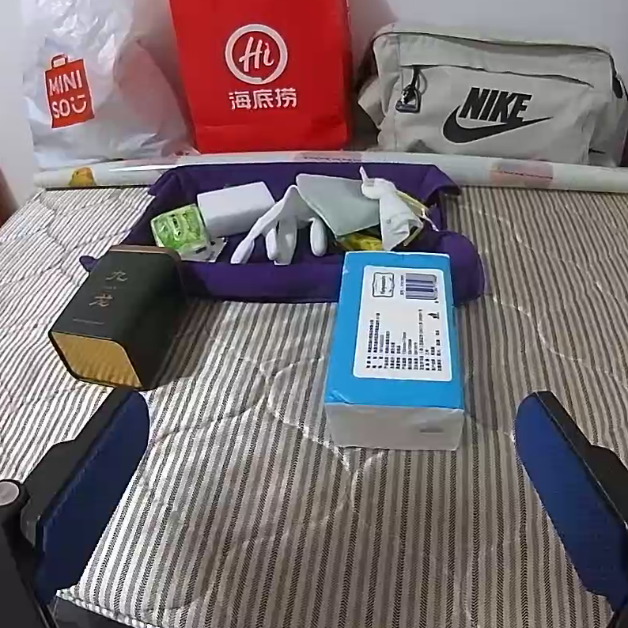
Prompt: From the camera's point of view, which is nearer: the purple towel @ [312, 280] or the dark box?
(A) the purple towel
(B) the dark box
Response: (B) the dark box

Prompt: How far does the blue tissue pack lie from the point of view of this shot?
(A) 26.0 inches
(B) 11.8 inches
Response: (B) 11.8 inches

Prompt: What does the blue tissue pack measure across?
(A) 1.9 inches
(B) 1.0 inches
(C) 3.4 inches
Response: (C) 3.4 inches

